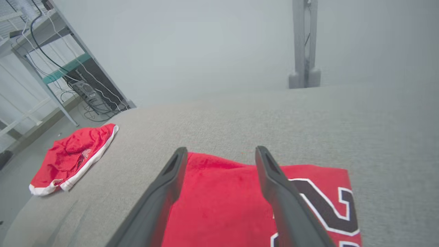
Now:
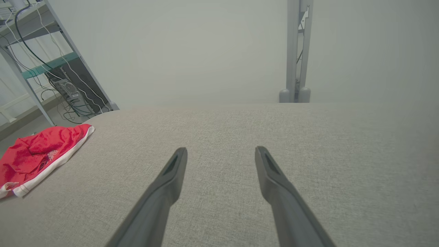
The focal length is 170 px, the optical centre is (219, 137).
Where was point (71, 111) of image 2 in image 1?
[91, 110]
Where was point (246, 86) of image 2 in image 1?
[255, 72]
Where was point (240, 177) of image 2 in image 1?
[251, 163]
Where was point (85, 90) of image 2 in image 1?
[101, 89]
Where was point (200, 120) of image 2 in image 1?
[212, 112]
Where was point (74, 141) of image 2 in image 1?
[103, 140]
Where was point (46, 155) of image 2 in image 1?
[81, 153]
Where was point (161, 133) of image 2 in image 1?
[178, 128]
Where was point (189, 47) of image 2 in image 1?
[196, 39]
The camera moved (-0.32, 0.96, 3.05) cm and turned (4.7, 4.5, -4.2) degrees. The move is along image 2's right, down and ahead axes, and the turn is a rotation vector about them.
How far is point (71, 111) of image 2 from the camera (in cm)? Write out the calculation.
In image 1: (91, 110)
Lens distortion: small
Corrected for the turn = (91, 110) rotated by (-4.7, -4.5, 4.2) degrees = (73, 113)
Disparity in x = 73 − 71 = 2 px, too small to triangulate
Depth by eye ≈ 187.3 cm
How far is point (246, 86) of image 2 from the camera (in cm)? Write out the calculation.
In image 1: (255, 72)
Lens distortion: small
Corrected for the turn = (255, 72) rotated by (-4.7, -4.5, 4.2) degrees = (244, 91)
Disparity in y = 91 − 86 = 5 px, too small to triangulate
Depth by eye ≈ 69.8 cm
